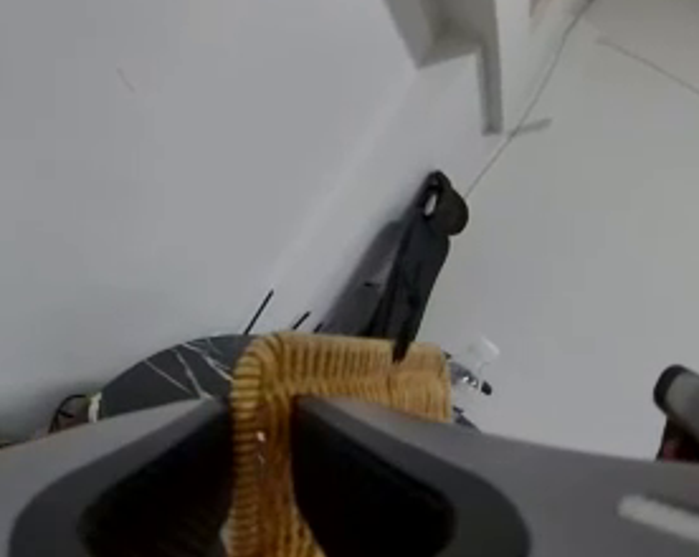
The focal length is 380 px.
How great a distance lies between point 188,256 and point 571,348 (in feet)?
4.807

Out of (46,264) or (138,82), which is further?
(46,264)

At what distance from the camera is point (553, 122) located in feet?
4.875

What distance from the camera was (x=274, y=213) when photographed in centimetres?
87.3

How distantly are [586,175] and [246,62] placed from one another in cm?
146.4

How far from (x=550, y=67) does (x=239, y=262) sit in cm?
152.7

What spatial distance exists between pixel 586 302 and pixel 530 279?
0.237 m

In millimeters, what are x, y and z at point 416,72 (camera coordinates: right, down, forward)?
(206, -551, 972)

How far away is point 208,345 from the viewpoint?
1.340 feet

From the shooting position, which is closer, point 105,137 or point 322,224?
point 105,137

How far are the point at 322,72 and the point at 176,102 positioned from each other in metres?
0.333

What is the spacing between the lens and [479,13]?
79.7cm

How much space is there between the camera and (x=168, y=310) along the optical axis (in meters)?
0.778

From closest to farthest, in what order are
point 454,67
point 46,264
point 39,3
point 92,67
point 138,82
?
point 39,3, point 92,67, point 138,82, point 46,264, point 454,67

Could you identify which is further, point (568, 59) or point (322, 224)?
point (568, 59)

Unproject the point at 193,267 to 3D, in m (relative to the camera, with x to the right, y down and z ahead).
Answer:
(-0.323, -0.018, 0.755)

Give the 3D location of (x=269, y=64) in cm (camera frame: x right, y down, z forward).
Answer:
(-12.0, -35.8, 56.5)

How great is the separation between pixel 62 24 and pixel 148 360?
0.376 m

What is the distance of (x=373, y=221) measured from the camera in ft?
3.629

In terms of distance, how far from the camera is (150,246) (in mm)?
616

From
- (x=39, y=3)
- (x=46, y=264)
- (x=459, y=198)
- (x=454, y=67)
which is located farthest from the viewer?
(x=459, y=198)

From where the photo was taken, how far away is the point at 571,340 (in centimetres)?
150.5

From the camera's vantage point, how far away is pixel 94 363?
0.690m
